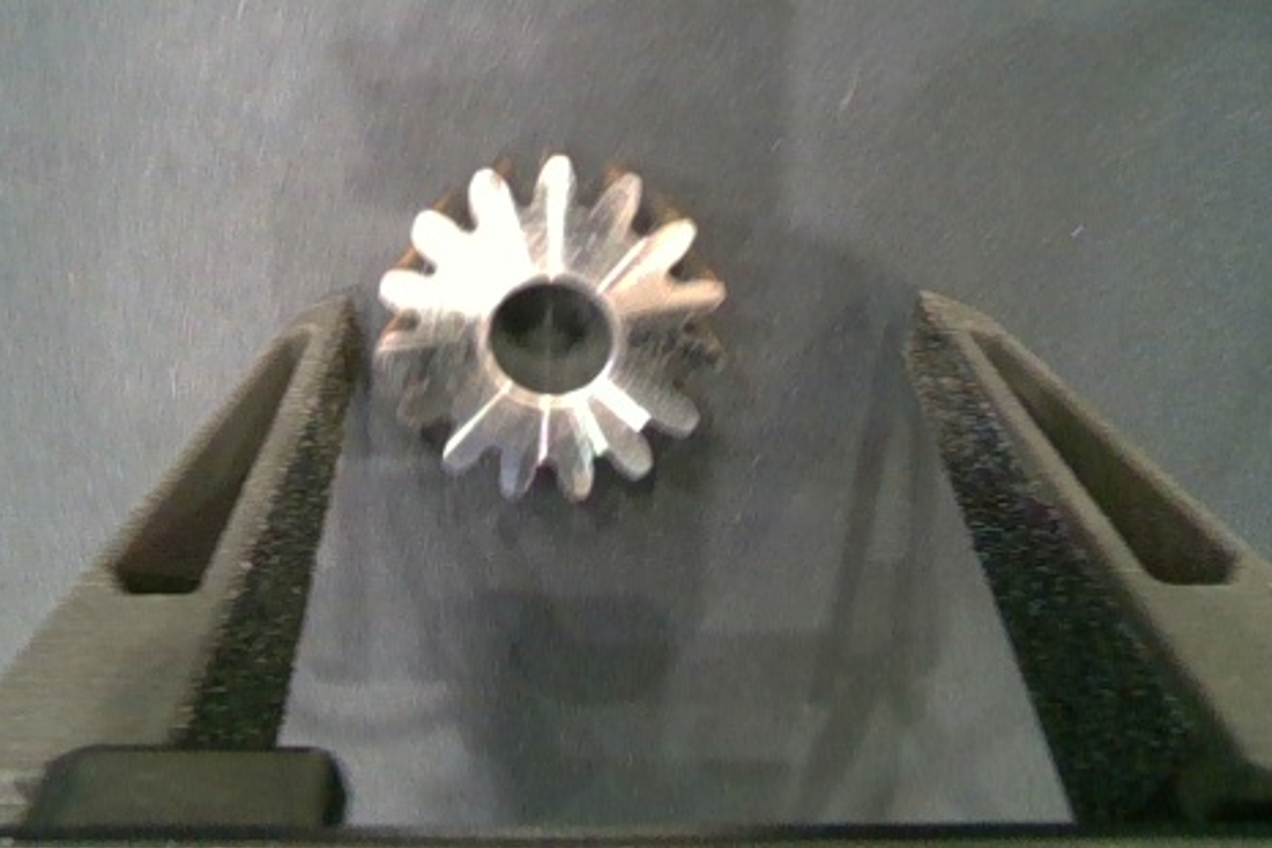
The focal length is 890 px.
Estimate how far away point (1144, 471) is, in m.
0.088
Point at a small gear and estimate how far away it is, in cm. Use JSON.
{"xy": [512, 384], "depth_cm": 11.6}
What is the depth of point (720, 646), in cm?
14.8
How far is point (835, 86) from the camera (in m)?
0.121
